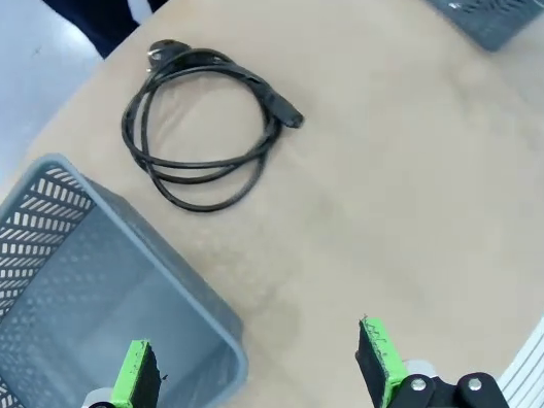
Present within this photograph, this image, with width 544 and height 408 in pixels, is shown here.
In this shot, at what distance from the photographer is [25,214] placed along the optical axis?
26.8cm

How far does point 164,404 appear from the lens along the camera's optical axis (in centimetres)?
33.7

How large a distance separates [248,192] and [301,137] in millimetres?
78

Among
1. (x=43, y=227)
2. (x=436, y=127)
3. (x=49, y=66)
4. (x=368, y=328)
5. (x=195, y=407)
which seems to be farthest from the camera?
(x=49, y=66)

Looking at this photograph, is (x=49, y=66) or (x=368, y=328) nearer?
(x=368, y=328)

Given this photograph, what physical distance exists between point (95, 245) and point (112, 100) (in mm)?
163

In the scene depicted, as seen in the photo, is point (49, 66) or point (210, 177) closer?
point (210, 177)

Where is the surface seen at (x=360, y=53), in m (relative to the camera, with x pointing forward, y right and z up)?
(0.393, 0.101, 0.171)

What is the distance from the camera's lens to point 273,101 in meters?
0.35

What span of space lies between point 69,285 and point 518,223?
51.6 centimetres

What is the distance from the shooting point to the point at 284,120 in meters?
0.35

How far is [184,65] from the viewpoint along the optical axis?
368 mm

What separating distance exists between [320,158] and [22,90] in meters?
1.53

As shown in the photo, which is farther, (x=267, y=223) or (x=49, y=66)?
(x=49, y=66)

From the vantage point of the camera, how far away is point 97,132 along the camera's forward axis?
37.9 cm

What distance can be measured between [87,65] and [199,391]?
4.724 ft

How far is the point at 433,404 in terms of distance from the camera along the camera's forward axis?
0.279 ft

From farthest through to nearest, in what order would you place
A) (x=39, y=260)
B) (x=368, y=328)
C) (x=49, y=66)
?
1. (x=49, y=66)
2. (x=39, y=260)
3. (x=368, y=328)

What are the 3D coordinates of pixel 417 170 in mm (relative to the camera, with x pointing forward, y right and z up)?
(378, 156, 37)

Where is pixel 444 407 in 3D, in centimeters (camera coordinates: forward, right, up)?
(8.4, 4.8, -5.5)

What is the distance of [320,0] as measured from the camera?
401mm

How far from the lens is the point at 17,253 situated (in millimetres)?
294

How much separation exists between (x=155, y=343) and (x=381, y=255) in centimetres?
25.0
